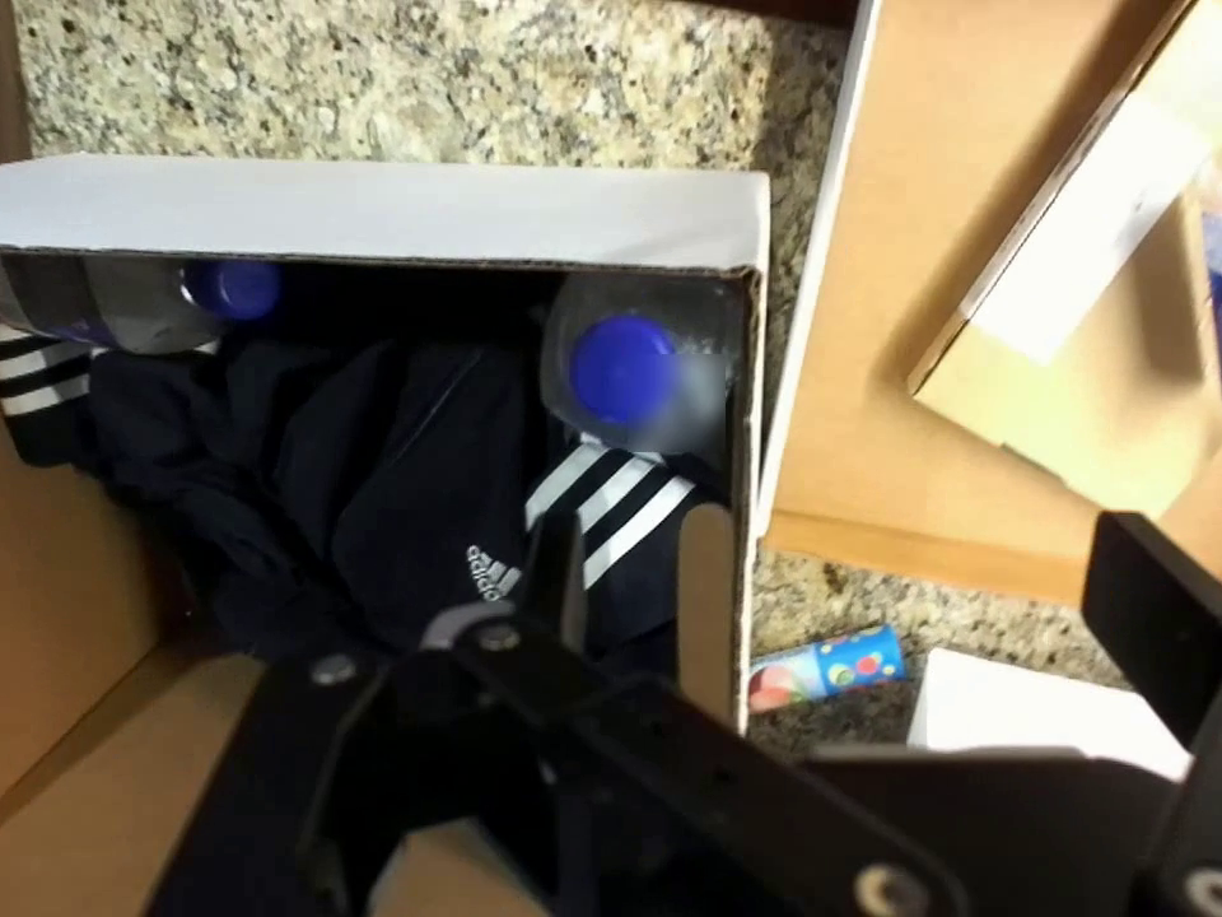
To drag the blue cap @ <625, 371> away from the bottle @ <133, 303>, should I pull it rightward in the picture?
=> yes
If someone said the blue cap @ <625, 371> is nearer the camera than the bottle @ <133, 303>, would they be right or wrong?
=> right
A hand reaching in from which edge of the photo is less likely to knock the bottle @ <133, 303>, right or left?
=> right
Suppose a depth sensor's output is colored so far things are bright and near things are dark. Which of the blue cap @ <625, 371> or the bottle @ <133, 303> shows up brighter?
=> the bottle
